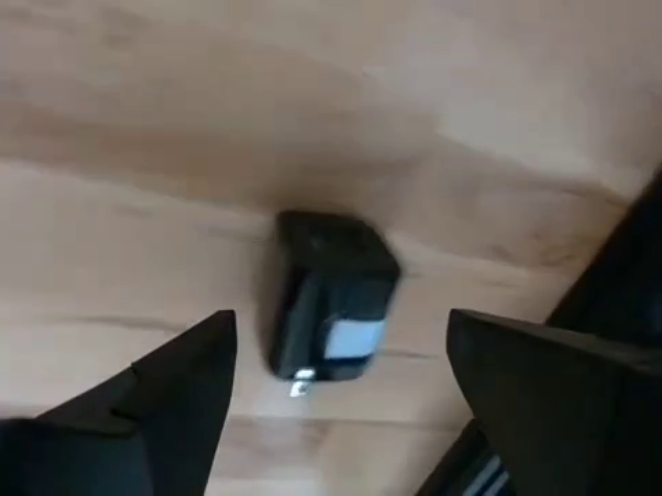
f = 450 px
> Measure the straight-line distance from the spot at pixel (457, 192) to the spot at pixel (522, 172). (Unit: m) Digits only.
0.022
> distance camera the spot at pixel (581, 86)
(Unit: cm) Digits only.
13.3
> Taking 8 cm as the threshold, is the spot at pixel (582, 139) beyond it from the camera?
Yes.
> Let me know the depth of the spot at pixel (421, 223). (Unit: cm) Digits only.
14.5
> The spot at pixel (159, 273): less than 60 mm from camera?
No.
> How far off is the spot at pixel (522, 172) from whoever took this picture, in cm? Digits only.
14.4
